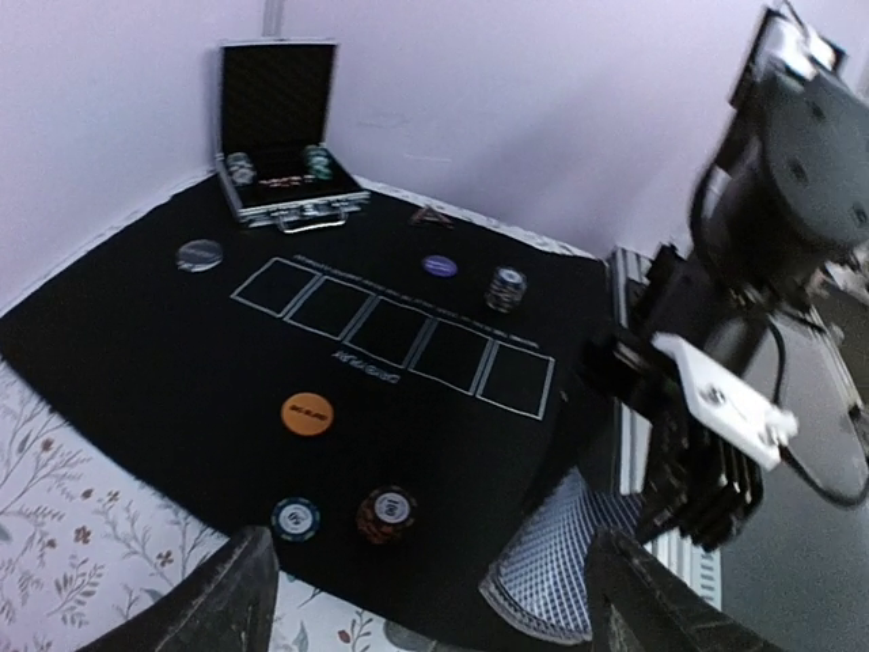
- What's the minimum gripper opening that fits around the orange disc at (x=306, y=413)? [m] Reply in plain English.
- The breadth of the orange disc at (x=306, y=413) is about 0.049 m.
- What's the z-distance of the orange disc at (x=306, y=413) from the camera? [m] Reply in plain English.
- The orange disc at (x=306, y=413) lies at roughly 0.416 m from the camera.
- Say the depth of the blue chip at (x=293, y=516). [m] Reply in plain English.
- In this image, the depth of the blue chip at (x=293, y=516) is roughly 0.339 m.
